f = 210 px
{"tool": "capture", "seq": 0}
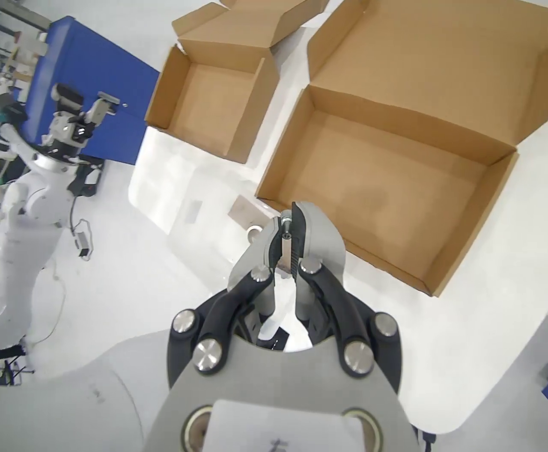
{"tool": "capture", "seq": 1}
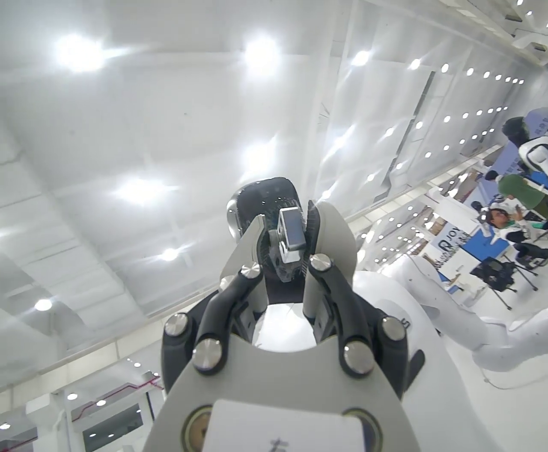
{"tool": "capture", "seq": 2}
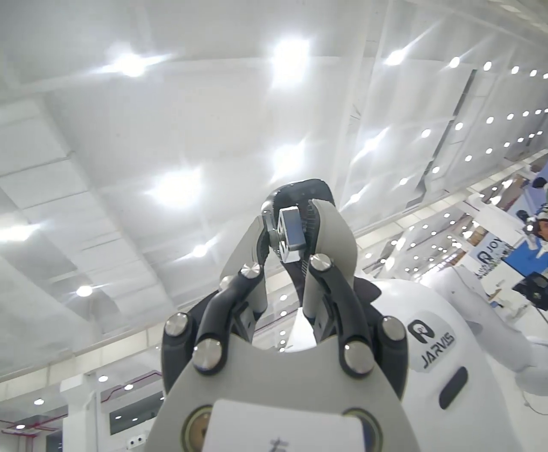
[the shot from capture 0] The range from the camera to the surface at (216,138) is 50.7cm.
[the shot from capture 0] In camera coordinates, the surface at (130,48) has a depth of 205.1cm.
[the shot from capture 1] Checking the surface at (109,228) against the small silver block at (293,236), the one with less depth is the small silver block at (293,236).
